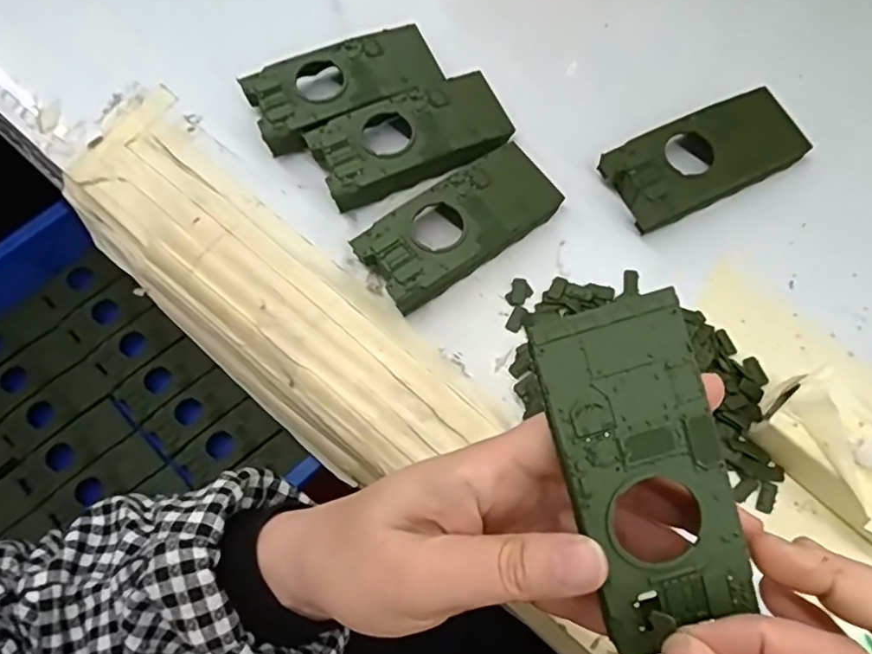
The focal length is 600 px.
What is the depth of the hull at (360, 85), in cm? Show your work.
Edge pixels: (258, 122), (425, 42)
Actual size ≈ 10.4 cm
Apparent size = √((425 - 258)² + (122 - 42)²) = 185 px
Distance = focal length · actual size / apparent size = 600 · 10.4 / 185 = 33.7 cm
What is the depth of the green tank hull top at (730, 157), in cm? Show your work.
Edge pixels: (620, 196), (791, 118)
Actual size ≈ 10.0 cm
Apparent size = √((791 - 620)² + (196 - 118)²) = 188 px
Distance = focal length · actual size / apparent size = 600 · 10.0 / 188 = 31.9 cm
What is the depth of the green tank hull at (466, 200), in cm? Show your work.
Edge pixels: (380, 278), (540, 169)
Actual size ≈ 10.0 cm
Apparent size = √((540 - 380)² + (278 - 169)²) = 194 px
Distance = focal length · actual size / apparent size = 600 · 10.0 / 194 = 30.9 cm
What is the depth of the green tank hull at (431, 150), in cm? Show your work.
Edge pixels: (325, 181), (502, 107)
Actual size ≈ 10.4 cm
Apparent size = √((502 - 325)² + (181 - 107)²) = 192 px
Distance = focal length · actual size / apparent size = 600 · 10.4 / 192 = 32.5 cm
